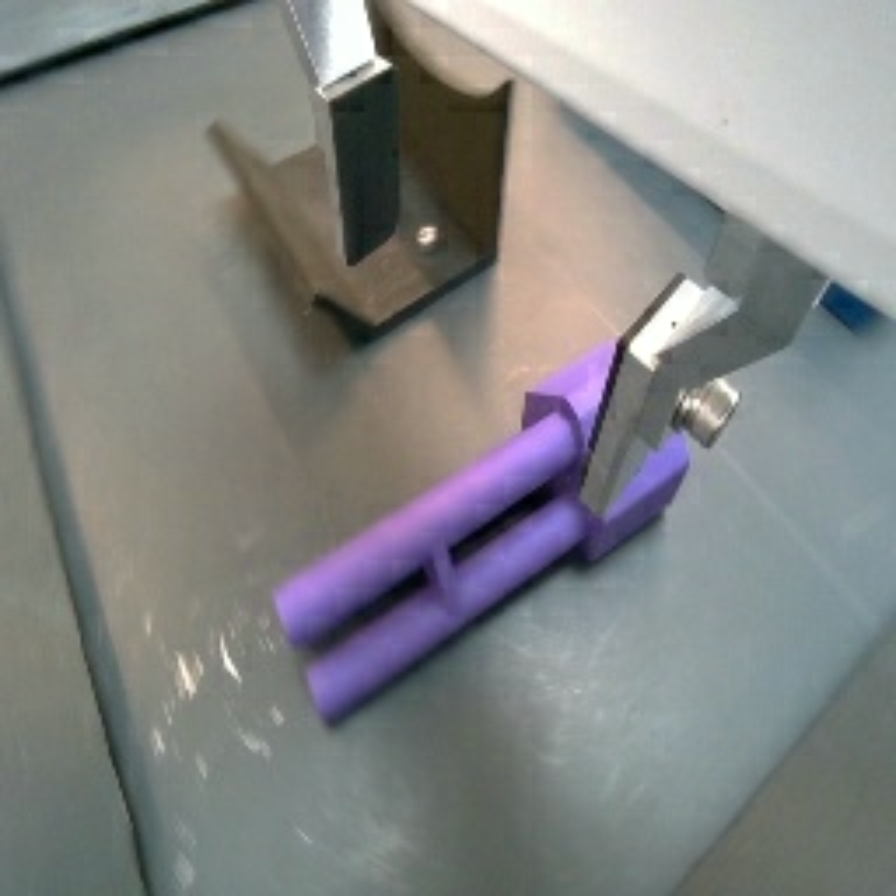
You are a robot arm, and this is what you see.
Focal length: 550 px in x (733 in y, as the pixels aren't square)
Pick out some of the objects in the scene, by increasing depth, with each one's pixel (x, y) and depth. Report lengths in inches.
- purple plastic part: [558, 418], 7.7 in
- blue object: [838, 299], 10.8 in
- dark metal bracket: [449, 141], 11.0 in

